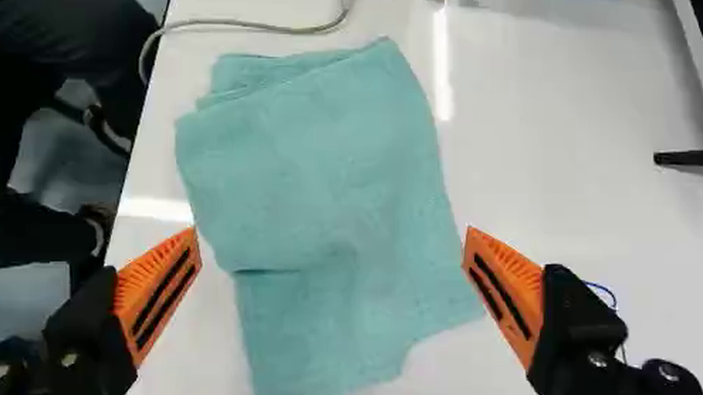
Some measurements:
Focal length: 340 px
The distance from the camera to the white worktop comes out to 294 mm.
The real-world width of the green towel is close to 173 mm.
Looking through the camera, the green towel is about 219 mm away.
